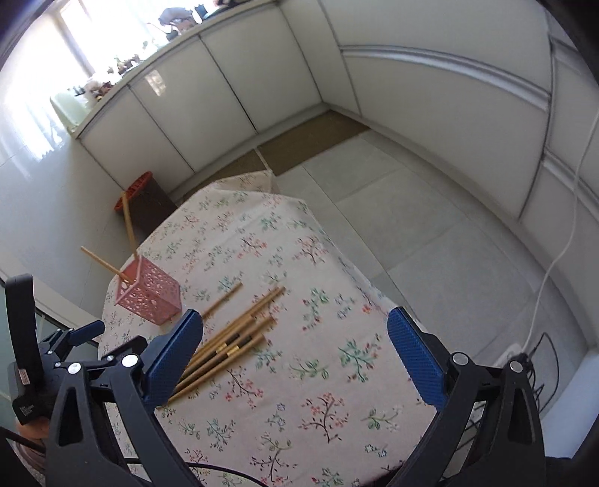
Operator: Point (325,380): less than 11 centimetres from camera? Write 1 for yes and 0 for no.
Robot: 0
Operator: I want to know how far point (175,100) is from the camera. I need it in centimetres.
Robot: 82.8 centimetres
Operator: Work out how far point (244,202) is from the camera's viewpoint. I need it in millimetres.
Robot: 455 millimetres
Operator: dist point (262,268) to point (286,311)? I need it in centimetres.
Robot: 8.3 centimetres
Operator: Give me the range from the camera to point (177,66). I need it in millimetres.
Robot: 710 millimetres
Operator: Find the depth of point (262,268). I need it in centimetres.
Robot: 33.8 centimetres
